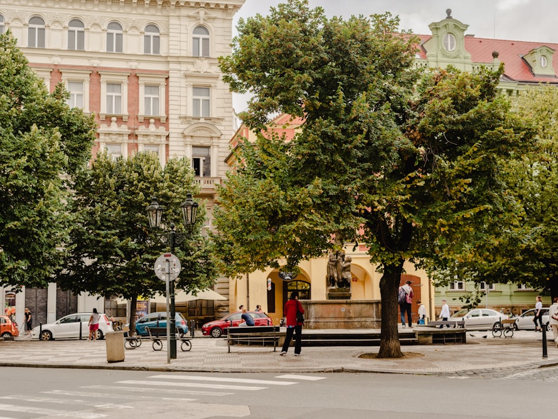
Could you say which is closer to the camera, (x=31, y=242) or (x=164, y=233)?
(x=31, y=242)

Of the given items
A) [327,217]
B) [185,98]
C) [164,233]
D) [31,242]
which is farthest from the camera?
[185,98]

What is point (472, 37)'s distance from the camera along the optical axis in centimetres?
5068

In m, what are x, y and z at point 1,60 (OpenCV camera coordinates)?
(-10.58, -5.67, 27.25)

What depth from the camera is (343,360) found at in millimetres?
17730

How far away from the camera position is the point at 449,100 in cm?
1683

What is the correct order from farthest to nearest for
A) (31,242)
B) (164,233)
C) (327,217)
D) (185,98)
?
(185,98)
(164,233)
(31,242)
(327,217)

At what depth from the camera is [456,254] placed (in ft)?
59.0

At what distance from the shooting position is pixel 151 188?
3402cm

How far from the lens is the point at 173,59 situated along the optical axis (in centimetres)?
4061

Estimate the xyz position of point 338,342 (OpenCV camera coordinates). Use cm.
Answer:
(190, 422, 2276)

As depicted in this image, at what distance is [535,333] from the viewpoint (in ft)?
107

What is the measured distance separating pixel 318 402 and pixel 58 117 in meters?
21.6

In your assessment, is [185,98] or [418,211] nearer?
[418,211]

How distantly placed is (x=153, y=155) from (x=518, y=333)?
63.7ft

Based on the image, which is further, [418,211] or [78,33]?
[78,33]

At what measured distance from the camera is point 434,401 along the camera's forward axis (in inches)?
418

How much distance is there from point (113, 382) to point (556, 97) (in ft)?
67.2

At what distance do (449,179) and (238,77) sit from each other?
19.6 feet

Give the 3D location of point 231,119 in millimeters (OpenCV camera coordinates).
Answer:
(-2724, -5194, 41321)

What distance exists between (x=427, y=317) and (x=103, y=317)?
18.0 m

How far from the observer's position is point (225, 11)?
137ft

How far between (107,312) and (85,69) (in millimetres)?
13778
